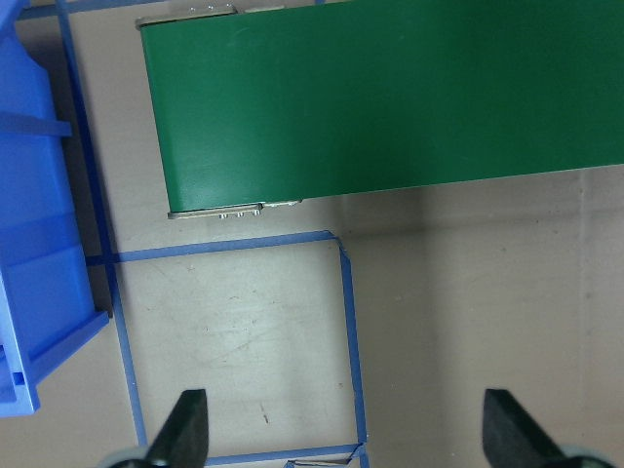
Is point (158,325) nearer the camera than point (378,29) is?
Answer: No
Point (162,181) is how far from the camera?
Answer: 44.7 cm
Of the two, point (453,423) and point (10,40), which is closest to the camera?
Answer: Point (10,40)
